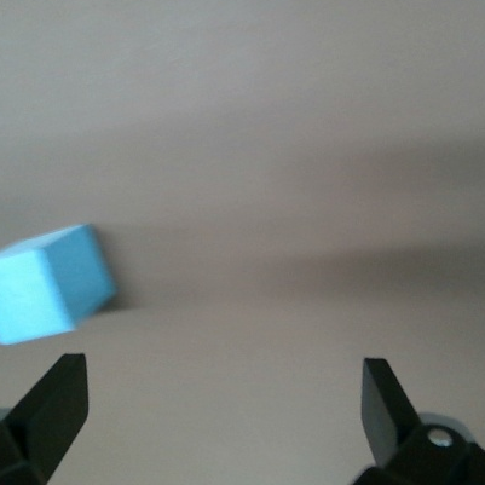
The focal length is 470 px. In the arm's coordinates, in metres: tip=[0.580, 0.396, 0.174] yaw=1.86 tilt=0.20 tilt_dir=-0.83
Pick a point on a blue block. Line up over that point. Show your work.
Blue block: pixel (42, 284)
Going straight down, the gripper lands at: (287, 229)
Gap right in the picture: about -0.156 m
Gap up in the picture: about -0.027 m
Picture right, in the arm's axes = (cos(yaw), sin(yaw)) = (cos(1.86), sin(1.86)) = (-0.285, 0.958)
Picture up, in the arm's axes = (-sin(yaw), cos(yaw)) = (-0.958, -0.285)
Move = gap right * picture right + gap up * picture up = -0.156 * (-0.285, 0.958) + (-0.027) * (-0.958, -0.285) = (0.070, -0.142) m
Goal = tip + move = (0.580, 0.396) + (0.070, -0.142) = (0.650, 0.254) m
Distance to move = sqrt(0.070^2 + (-0.142)^2) = 0.158 m
Already lined up (within 0.02 m)? 0.158 >= 0.02, so no
